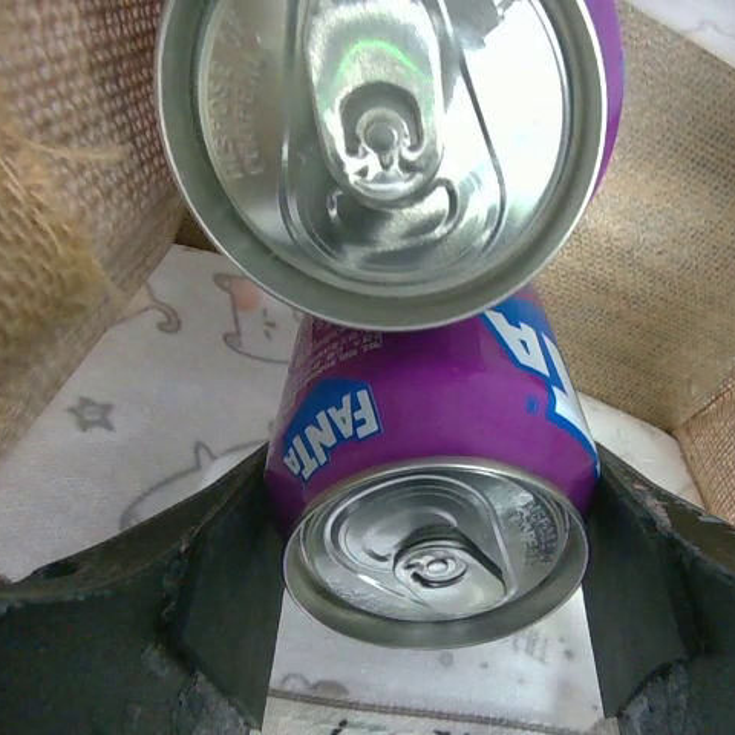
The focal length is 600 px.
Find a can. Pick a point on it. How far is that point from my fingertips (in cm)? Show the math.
Where the fingertips would meet: at (434, 443), depth ≈ 14.9 cm
Can: at (389, 160), depth ≈ 7.0 cm
Forward = object depth − fingertip depth = 7.0 − 14.9 = -7.9 cm
Right of the fingertips ≈ -0.4 cm
Down from the fingertips ≈ -4.3 cm
Straight-line distance = √(forward² + right² + down²) = √((-7.9)² + (-0.4)² + (-4.3)²) = 9.0 cm
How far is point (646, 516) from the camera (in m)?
0.09
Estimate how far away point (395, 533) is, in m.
0.10
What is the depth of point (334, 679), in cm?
12.4
